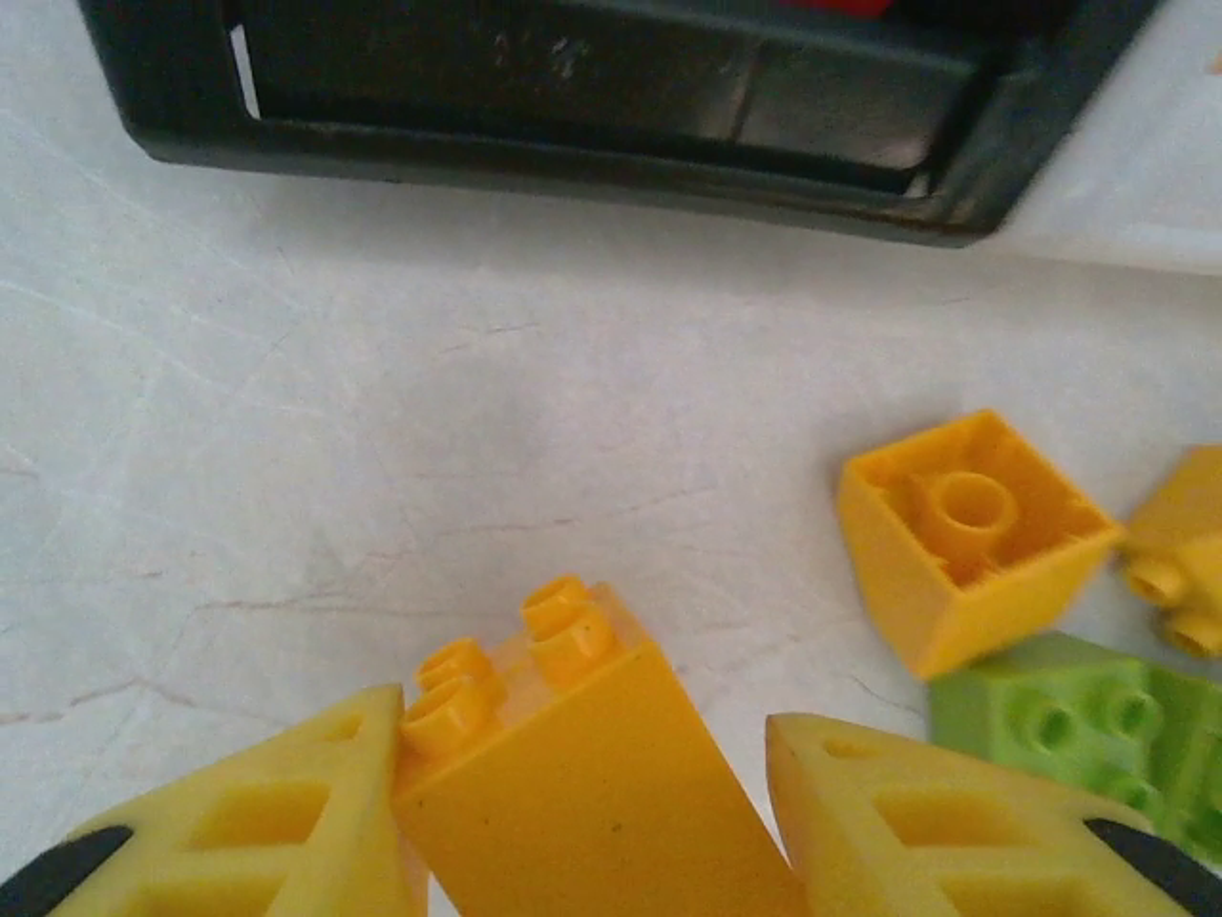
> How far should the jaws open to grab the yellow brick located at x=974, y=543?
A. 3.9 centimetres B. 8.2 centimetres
A. 3.9 centimetres
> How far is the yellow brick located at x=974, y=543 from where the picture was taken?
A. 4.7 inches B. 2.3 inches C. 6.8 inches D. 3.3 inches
A. 4.7 inches
